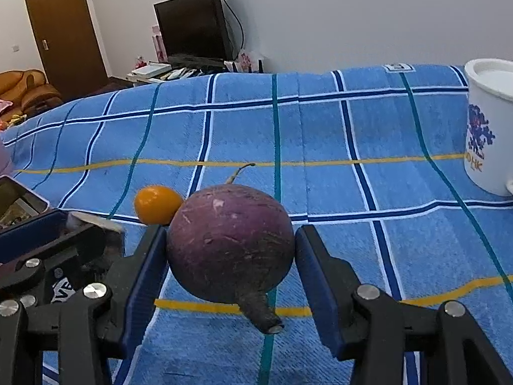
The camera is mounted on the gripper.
<question>If a function returns true when its first argument is nearer the camera, does `check(the dark television @ x=193, y=27, the big round purple root @ x=229, y=237)` return true?</question>
<answer>No</answer>
<question>Suppose the picture is drawn on a screen starting at its bottom row. Which shows up first, the big round purple root @ x=229, y=237 or the dark television @ x=193, y=27?</question>
<answer>The big round purple root</answer>
<question>Does the big round purple root @ x=229, y=237 fail to be farther from the camera than the dark television @ x=193, y=27?</question>
<answer>Yes</answer>
